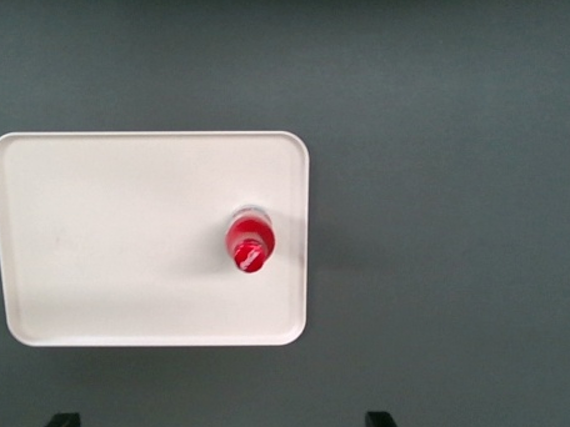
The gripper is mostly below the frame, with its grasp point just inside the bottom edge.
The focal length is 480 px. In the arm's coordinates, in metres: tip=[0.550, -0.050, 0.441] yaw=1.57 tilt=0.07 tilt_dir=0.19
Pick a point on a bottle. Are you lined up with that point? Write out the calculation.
Bottle: pixel (249, 241)
Where the gripper would land: (235, 253)
Gap right in the picture ≈ 0.013 m
Gap up in the picture ≈ 0.010 m
Picture right, in the arm's axes = (cos(yaw), sin(yaw)) = (cos(1.57), sin(1.57)) = (0.001, 1.000)
Picture up, in the arm's axes = (-sin(yaw), cos(yaw)) = (-1.000, 0.001)
Move = gap right × picture right + gap up × picture up = 0.013 × (0.001, 1.000) + 0.010 × (-1.000, 0.001) = (-0.010, 0.013) m
Target = tip + move = (0.550, -0.050) + (-0.010, 0.013) = (0.540, -0.037) m
Distance to move = √((-0.010)² + 0.013²) = 0.016 m
Lined up (within 0.02 m)? 0.016 < 0.02, so yes
